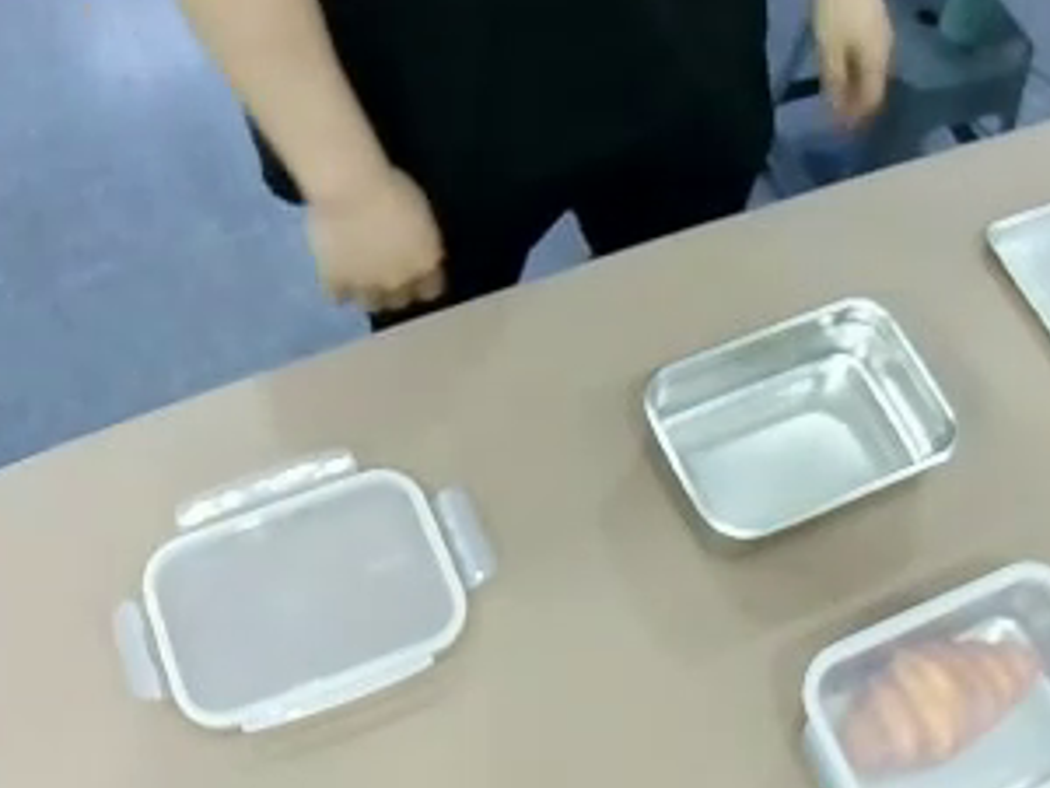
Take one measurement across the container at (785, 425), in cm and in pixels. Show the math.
Physical span ≈ 12.6 cm
Edge pixels: (763, 332), (839, 510)
Span in the image = √((839 - 763)² + (510 - 332)²) = 194 px
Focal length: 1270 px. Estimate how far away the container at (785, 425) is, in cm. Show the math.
Depth = focal length × physical span / span in the image = 1270 × 12.6 / 194 = 82.5 cm
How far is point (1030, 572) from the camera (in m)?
0.726
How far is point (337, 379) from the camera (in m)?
0.844
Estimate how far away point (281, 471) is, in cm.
81.5
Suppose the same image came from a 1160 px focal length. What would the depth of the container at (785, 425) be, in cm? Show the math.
Depth = focal length × physical span / span in the image = 1160 × 12.6 / 194 = 75.3 cm
